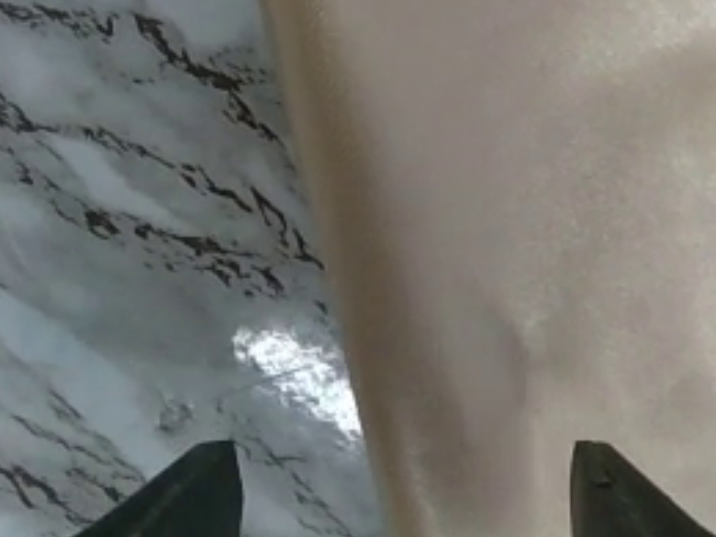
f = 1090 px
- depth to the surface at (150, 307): 16.3 cm
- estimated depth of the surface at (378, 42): 15.0 cm
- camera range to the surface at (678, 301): 16.7 cm
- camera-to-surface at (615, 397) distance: 17.2 cm
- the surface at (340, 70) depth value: 15.0 cm
